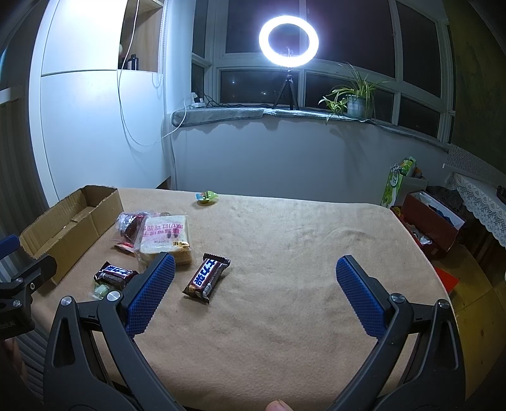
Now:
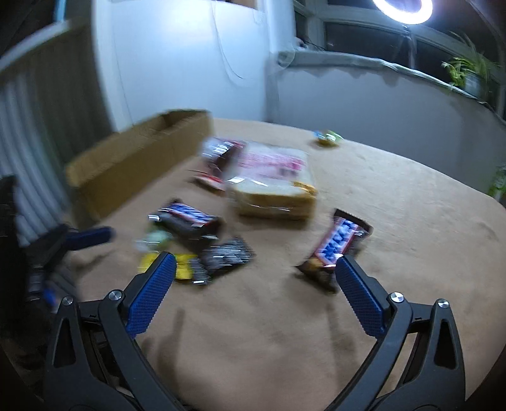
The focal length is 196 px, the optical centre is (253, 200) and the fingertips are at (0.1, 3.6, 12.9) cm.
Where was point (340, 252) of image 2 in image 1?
[204, 279]
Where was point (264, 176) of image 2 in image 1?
[156, 241]
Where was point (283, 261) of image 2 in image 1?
[177, 291]
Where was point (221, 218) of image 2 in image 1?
[136, 271]
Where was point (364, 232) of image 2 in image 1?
[224, 265]
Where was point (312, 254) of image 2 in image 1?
[189, 283]
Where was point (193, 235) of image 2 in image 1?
[122, 284]
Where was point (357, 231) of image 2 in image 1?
[218, 265]
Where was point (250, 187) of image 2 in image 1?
[149, 249]
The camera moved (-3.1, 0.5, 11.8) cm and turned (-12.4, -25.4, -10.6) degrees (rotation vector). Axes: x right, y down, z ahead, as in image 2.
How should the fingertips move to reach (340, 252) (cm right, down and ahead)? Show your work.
Match in image 1: (204, 279)
Lens distortion: too large to triangulate
Estimated depth ≈ 13.3 cm
Right of the camera ≈ 6.5 cm
Down from the camera ≈ 3.9 cm
Offset = (right, down, depth) − fingertips = (6.5, 3.9, 13.3) − (0.1, 3.6, 12.9) = (6.4, 0.3, 0.4) cm
Would closing now pinch that exact spot? no
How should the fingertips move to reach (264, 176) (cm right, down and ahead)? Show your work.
Match in image 1: (156, 241)
Lens distortion: too large to triangulate
Estimated depth ≈ 18.9 cm
Right of the camera = (x − centre x) × depth ÷ focal length = (264 − 253) × 18.9 ÷ 196 = 1.1 cm
Down from the camera = (y − centre y) × depth ÷ focal length = (176 − 200) × 18.9 ÷ 196 = -2.3 cm
Offset = (right, down, depth) − fingertips = (1.1, -2.3, 18.9) − (0.1, 3.6, 12.9) = (1.0, -5.9, 6.0) cm
Would closing now pinch that exact spot? no
